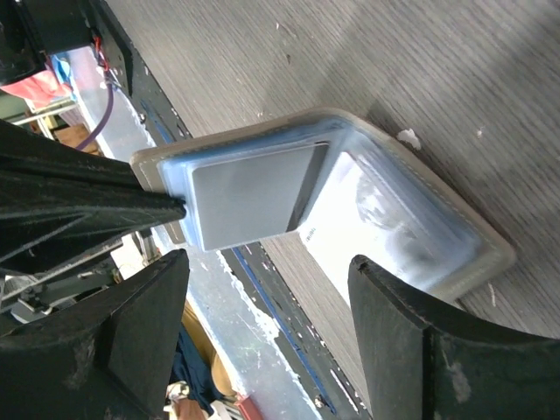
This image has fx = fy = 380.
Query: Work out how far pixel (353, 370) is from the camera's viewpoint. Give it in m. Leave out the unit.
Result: 0.269
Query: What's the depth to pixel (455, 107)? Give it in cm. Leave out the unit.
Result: 11.8
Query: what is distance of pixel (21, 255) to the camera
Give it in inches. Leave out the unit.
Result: 6.4
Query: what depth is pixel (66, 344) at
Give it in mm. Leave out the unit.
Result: 63
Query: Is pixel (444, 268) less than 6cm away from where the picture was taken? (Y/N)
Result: N
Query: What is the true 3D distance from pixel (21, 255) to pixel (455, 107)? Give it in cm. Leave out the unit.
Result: 18.0
